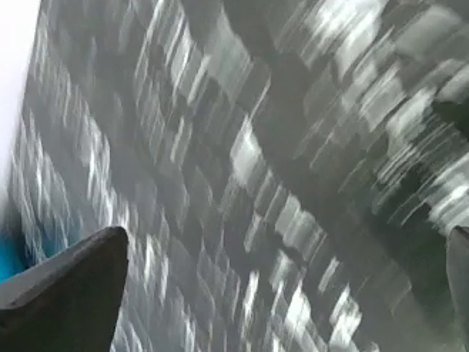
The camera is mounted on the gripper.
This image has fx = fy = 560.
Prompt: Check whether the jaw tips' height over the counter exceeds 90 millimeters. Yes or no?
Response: yes

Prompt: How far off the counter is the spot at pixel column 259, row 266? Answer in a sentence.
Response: Its height is 0 millimeters.

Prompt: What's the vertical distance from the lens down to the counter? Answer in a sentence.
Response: It's 220 millimeters up.

